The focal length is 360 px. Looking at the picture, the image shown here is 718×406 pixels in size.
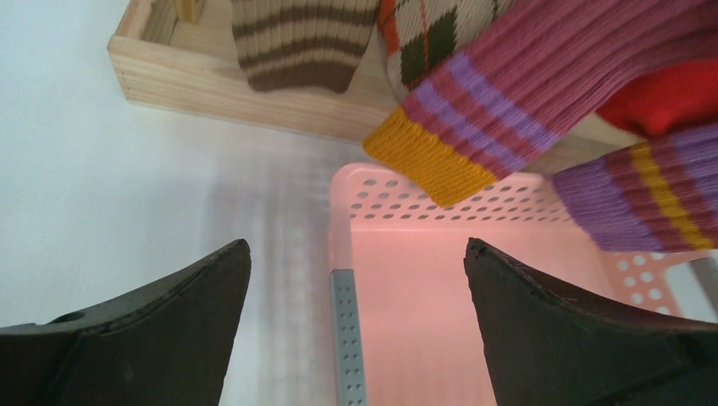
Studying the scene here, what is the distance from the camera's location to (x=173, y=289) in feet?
0.300

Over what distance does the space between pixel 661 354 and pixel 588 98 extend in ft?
0.485

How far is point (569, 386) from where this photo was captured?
0.075 m

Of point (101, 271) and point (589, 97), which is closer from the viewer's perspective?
point (589, 97)

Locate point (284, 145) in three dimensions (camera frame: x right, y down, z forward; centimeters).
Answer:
(-6.5, -5.0, 30.8)

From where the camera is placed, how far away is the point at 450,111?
0.182 m

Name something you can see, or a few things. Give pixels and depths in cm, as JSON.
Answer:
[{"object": "mustard cuff", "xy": [432, 163], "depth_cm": 21.0}, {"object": "purple striped sock", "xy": [643, 199], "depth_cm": 21.2}]

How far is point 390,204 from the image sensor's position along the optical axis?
26.5 centimetres

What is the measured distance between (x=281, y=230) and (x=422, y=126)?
0.453 feet

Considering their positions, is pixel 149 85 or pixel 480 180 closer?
pixel 480 180

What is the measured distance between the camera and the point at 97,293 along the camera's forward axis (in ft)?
0.735

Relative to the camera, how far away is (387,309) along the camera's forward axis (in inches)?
10.68

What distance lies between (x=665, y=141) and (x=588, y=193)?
5.1 centimetres

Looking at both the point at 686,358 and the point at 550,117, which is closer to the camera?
the point at 686,358

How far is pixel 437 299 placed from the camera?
0.286 m

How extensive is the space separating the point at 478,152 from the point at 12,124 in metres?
0.314

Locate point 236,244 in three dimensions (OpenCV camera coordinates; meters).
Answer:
(-0.046, 0.015, 0.135)

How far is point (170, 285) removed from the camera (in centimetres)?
9.5
